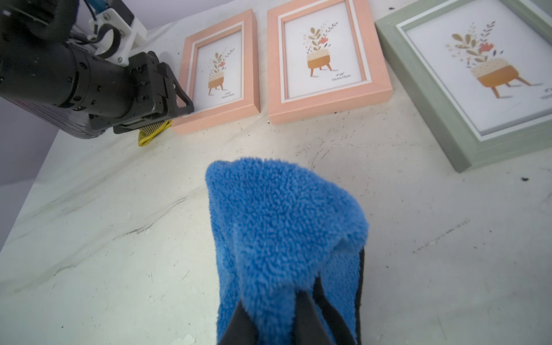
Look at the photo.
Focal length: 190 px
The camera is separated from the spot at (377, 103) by 0.232 meters.
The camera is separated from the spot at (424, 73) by 0.216 meters.
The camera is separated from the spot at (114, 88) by 0.218 meters.
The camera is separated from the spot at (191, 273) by 0.244 meters.
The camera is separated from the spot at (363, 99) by 0.226 meters.
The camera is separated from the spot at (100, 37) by 0.247 meters.
